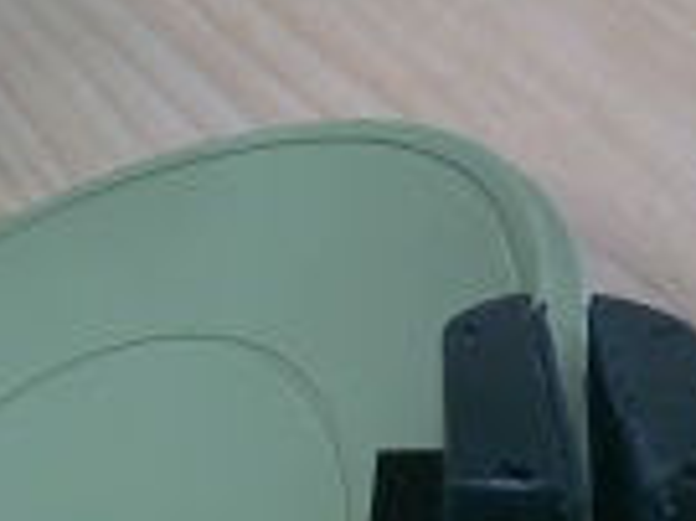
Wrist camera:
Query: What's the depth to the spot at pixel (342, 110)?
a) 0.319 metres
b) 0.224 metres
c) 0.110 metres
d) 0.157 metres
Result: b)
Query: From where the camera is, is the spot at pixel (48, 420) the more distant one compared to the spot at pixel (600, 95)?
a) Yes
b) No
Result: b)
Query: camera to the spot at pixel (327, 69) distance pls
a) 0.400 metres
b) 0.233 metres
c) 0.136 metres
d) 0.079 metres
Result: b)
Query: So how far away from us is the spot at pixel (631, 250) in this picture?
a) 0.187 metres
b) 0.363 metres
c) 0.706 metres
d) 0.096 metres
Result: a)
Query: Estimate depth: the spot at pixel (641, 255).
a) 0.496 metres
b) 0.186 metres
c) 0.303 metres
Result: b)
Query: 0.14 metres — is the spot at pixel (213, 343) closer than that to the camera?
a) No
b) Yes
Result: a)
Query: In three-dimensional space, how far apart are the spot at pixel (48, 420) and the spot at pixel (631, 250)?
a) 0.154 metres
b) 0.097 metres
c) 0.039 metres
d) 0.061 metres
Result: b)
